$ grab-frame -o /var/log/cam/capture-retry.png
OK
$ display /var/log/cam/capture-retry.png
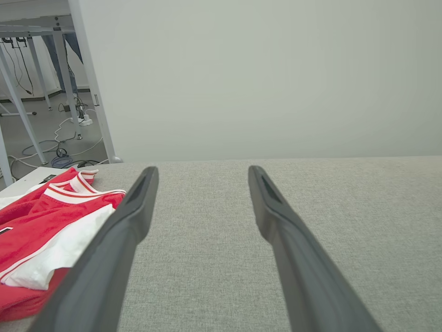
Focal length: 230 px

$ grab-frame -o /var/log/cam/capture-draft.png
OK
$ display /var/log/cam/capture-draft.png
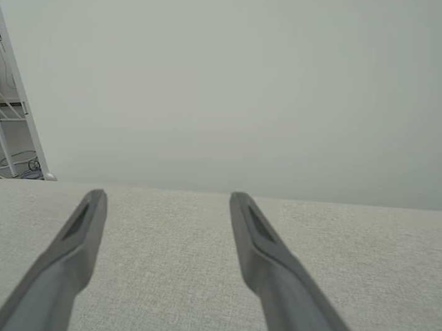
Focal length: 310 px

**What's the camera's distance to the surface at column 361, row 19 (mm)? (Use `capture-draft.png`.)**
about 547 mm

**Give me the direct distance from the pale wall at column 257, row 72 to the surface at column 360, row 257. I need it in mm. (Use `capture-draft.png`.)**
about 389 mm

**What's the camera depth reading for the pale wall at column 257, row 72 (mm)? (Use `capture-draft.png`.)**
about 609 mm

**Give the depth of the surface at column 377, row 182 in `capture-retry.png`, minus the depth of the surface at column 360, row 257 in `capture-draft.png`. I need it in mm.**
67 mm

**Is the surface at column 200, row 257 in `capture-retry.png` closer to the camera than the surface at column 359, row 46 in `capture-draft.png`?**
yes

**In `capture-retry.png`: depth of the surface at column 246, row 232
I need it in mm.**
about 298 mm

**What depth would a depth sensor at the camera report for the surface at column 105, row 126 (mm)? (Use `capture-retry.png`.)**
about 677 mm

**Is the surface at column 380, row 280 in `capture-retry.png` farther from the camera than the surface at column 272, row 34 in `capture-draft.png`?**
no

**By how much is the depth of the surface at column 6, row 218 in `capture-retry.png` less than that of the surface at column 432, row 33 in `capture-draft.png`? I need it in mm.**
250 mm

